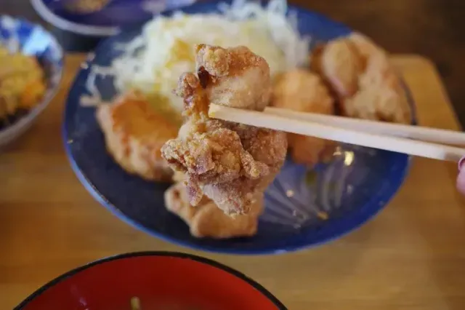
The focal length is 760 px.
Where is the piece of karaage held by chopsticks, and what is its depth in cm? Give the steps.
Location: (220, 140)
Endpoints: (224, 49), (227, 213)
Apparent size = √((227 − 224)² + (213 − 49)²) = 164 px
Real size ≈ 7.5 cm
Distance = focal length × real size / apparent size = 760 × 7.5 / 164 = 34.8 cm
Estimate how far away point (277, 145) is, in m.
0.360
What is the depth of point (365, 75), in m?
0.485
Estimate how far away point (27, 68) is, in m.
0.487
